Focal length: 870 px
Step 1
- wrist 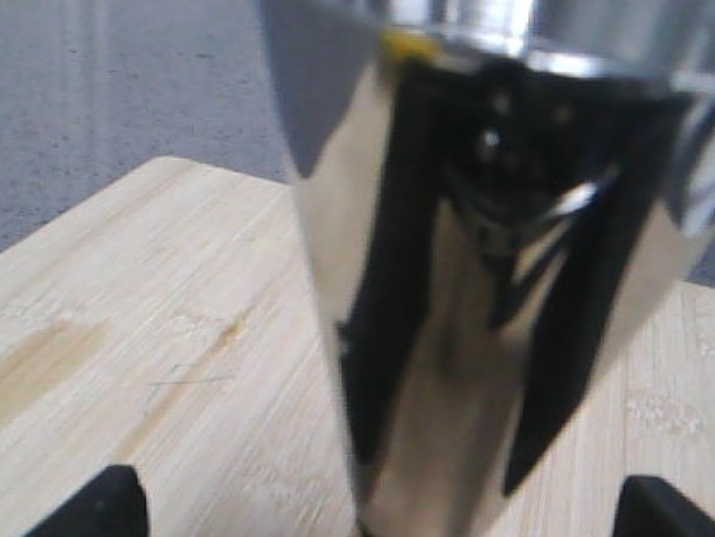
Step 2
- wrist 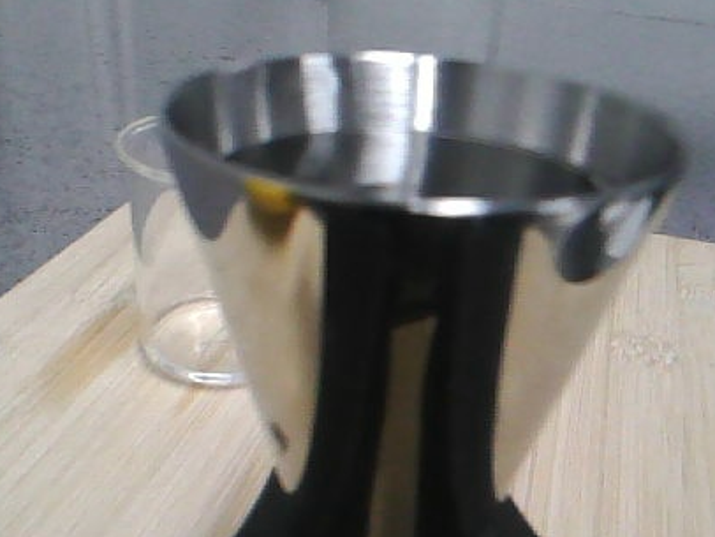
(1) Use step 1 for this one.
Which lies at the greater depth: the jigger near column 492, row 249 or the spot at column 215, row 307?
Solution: The spot at column 215, row 307.
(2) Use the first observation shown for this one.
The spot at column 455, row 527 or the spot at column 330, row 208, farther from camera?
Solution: The spot at column 455, row 527.
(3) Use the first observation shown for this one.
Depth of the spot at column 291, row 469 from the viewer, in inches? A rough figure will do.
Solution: 7 inches.
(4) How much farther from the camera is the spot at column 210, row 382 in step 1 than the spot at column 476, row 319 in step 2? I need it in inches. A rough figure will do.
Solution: 6 inches.
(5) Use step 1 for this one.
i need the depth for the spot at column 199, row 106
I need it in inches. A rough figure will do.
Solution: 17 inches.
